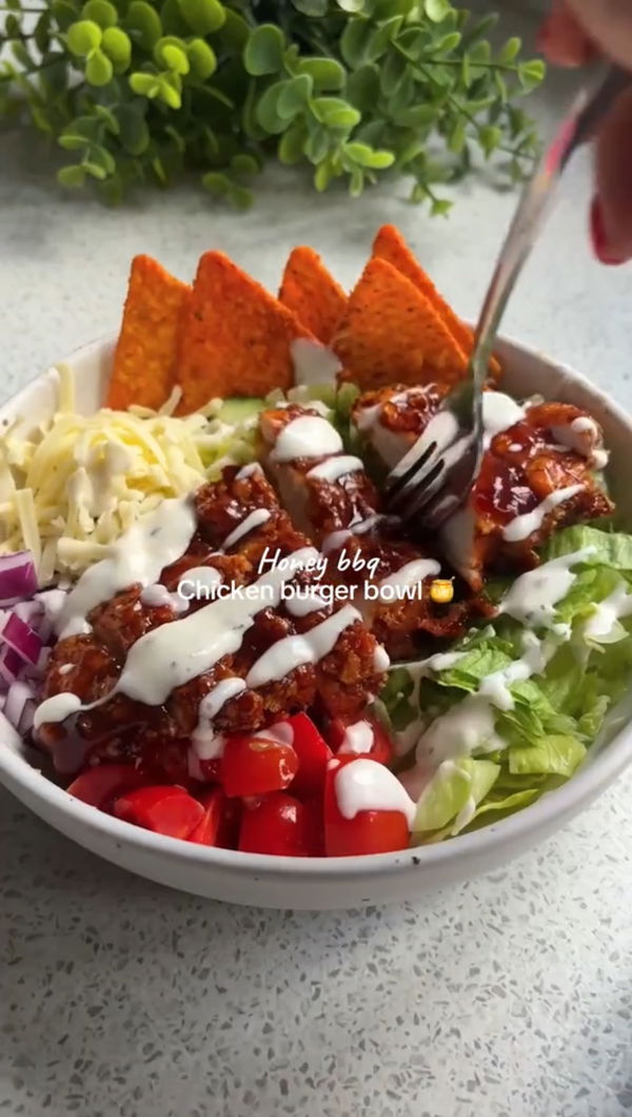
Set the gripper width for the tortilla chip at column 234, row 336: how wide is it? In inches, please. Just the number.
1.8
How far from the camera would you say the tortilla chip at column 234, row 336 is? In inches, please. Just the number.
22.3
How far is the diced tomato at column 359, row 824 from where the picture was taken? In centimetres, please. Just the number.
44.3
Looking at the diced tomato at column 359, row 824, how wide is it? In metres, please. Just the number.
0.023
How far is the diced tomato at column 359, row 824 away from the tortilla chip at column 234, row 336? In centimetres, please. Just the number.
19.4
